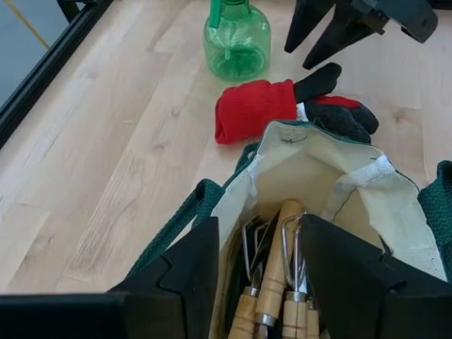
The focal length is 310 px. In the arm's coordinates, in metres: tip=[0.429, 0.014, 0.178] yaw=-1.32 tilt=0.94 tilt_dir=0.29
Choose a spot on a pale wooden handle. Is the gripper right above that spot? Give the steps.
Pale wooden handle: at (295, 307)
Going straight down, the gripper lands at: (254, 298)
Error right in the image ~ 0.027 m
Error up in the image ~ -0.006 m
Image right, in the arm's axes = (cos(yaw), sin(yaw)) = (cos(-1.32), sin(-1.32)) = (0.248, -0.969)
Image up, in the arm's axes = (-sin(yaw), cos(yaw)) = (0.969, 0.248)
Move = error right * image right + error up * image up = 0.027 * (0.248, -0.969) + (-0.006) * (0.969, 0.248) = (0.001, -0.028) m
Goal = tip + move = (0.429, 0.014) + (0.001, -0.028) = (0.430, -0.014) m
Distance to move = sqrt(0.001**2 + (-0.028)**2) = 0.028 m
Lined up (within 0.02 m)? 0.028 >= 0.02, so no
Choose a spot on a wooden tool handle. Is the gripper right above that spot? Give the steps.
Wooden tool handle: at (274, 278)
Going straight down, the gripper lands at: (254, 298)
Error right in the image ~ 0.014 m
Error up in the image ~ 0.011 m
Image right, in the arm's axes = (cos(yaw), sin(yaw)) = (cos(-1.32), sin(-1.32)) = (0.248, -0.969)
Image up, in the arm's axes = (-sin(yaw), cos(yaw)) = (0.969, 0.248)
Move = error right * image right + error up * image up = 0.014 * (0.248, -0.969) + 0.011 * (0.969, 0.248) = (0.014, -0.011) m
Goal = tip + move = (0.429, 0.014) + (0.014, -0.011) = (0.443, 0.003) m
Distance to move = sqrt(0.014**2 + (-0.011)**2) = 0.018 m
Lined up (within 0.02 m)? 0.018 < 0.02, so yes
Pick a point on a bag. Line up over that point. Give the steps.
Bag: at (309, 166)
Going straight down, the gripper lands at: (254, 298)
Error right in the image ~ 0.038 m
Error up in the image ~ 0.068 m
Image right, in the arm's axes = (cos(yaw), sin(yaw)) = (cos(-1.32), sin(-1.32)) = (0.248, -0.969)
Image up, in the arm's axes = (-sin(yaw), cos(yaw)) = (0.969, 0.248)
Move = error right * image right + error up * image up = 0.038 * (0.248, -0.969) + 0.068 * (0.969, 0.248) = (0.075, -0.020) m
Goal = tip + move = (0.429, 0.014) + (0.075, -0.020) = (0.504, -0.006) m
Distance to move = sqrt(0.075**2 + (-0.020)**2) = 0.078 m
Lined up to begin with (within 0.02 m)? 0.078 >= 0.02, so no
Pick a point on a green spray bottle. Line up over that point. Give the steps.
Green spray bottle: at (236, 26)
Going straight down, the gripper lands at: (254, 298)
Error right in the image ~ -0.008 m
Error up in the image ~ 0.300 m
Image right, in the arm's axes = (cos(yaw), sin(yaw)) = (cos(-1.32), sin(-1.32)) = (0.248, -0.969)
Image up, in the arm's axes = (-sin(yaw), cos(yaw)) = (0.969, 0.248)
Move = error right * image right + error up * image up = -0.008 * (0.248, -0.969) + 0.300 * (0.969, 0.248) = (0.289, 0.082) m
Goal = tip + move = (0.429, 0.014) + (0.289, 0.082) = (0.718, 0.096) m
Distance to move = sqrt(0.289**2 + 0.082**2) = 0.300 m
Lined up to begin with (within 0.02 m)? 0.300 >= 0.02, so no
